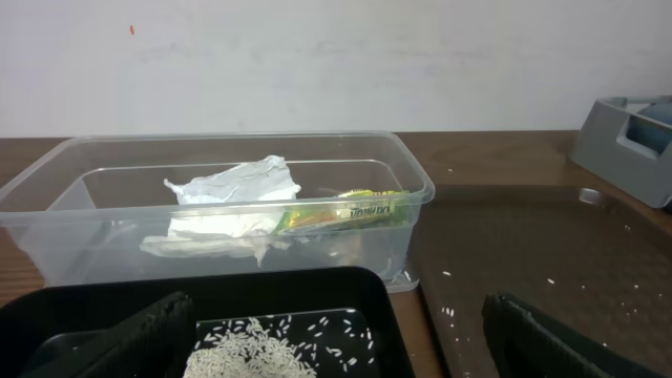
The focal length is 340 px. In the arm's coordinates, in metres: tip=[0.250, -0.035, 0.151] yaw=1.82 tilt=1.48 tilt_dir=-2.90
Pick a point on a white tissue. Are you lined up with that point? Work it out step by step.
White tissue: at (208, 235)
Spot straight below the gripper: below the picture
Error right in the picture ≈ -0.098 m
Error up in the picture ≈ 0.149 m
Picture right, in the arm's axes = (cos(yaw), sin(yaw)) = (cos(1.82), sin(1.82)) = (-0.247, 0.969)
Picture up, in the arm's axes = (-sin(yaw), cos(yaw)) = (-0.969, -0.247)
Move = error right · picture right + error up · picture up = -0.098 · (-0.247, 0.969) + 0.149 · (-0.969, -0.247) = (-0.120, -0.132) m
New position = tip + move = (0.250, -0.035) + (-0.120, -0.132) = (0.130, -0.167) m
Length of the move = √((-0.120)² + (-0.132)²) = 0.178 m
Lined up (within 0.02 m)? 0.178 ≥ 0.02, so no
